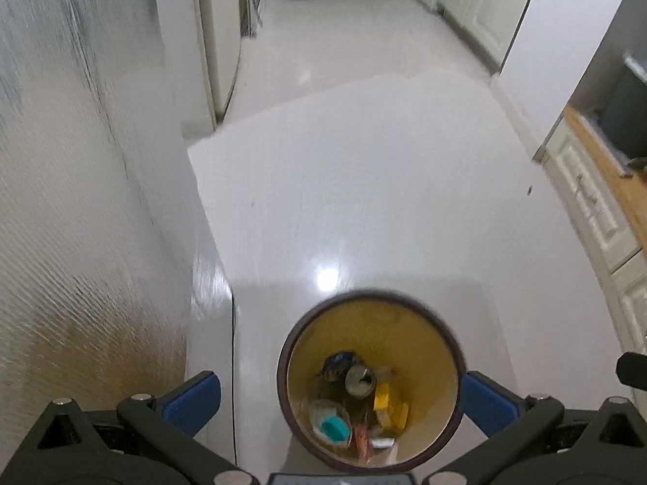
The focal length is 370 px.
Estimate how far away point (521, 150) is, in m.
1.11
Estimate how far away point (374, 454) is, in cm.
58.7
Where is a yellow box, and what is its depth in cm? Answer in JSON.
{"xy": [383, 396], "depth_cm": 58.3}
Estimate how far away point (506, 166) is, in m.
1.05
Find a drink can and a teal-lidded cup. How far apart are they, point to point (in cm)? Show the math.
Drink can: pixel (360, 378), depth: about 60.0 cm
Teal-lidded cup: pixel (332, 427), depth: about 56.9 cm
Gap in the image plane: about 9.0 cm
Depth gap = 60.0 - 56.9 = 3.1 cm
Straight-line distance = sqrt(gap in the image plane^2 + depth gap^2) = sqrt(9.0^2 + 3.1^2) = 9.5 cm
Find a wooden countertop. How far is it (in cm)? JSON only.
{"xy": [634, 207], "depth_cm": 69.8}
